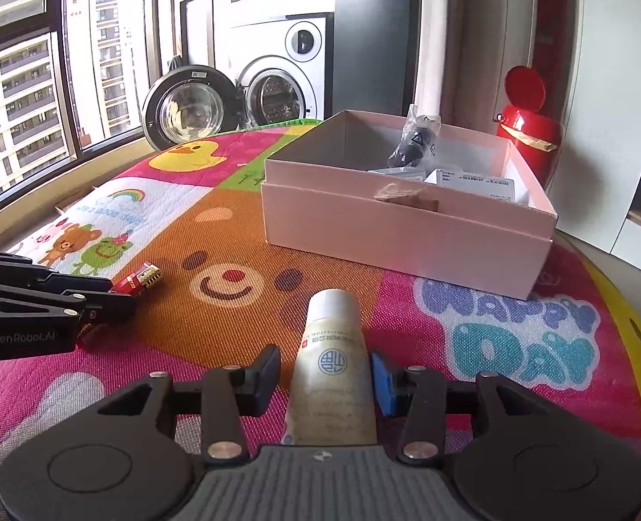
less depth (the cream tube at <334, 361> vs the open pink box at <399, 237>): cream tube
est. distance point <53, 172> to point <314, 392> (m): 2.201
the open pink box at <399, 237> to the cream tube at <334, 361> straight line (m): 0.116
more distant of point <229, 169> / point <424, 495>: point <229, 169>
